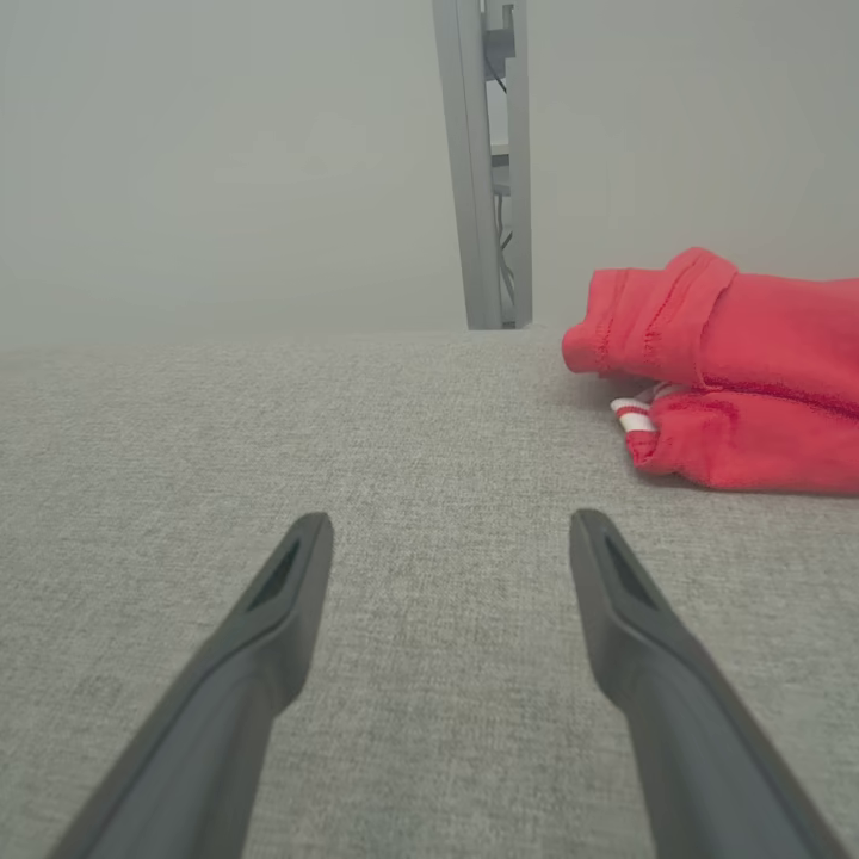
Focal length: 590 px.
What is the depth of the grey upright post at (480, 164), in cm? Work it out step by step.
Real size ≈ 6.7 cm
Edge pixels: (451, 165), (529, 163)
Size in the image = sqrt((529 - 451)^2 + (165 - 163)^2) = 78 px
Depth = focal length * real size / size in the image = 590 * 6.7 / 78 = 50.7 cm
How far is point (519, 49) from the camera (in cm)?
45.2
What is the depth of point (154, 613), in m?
0.146
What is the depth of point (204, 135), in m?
0.524
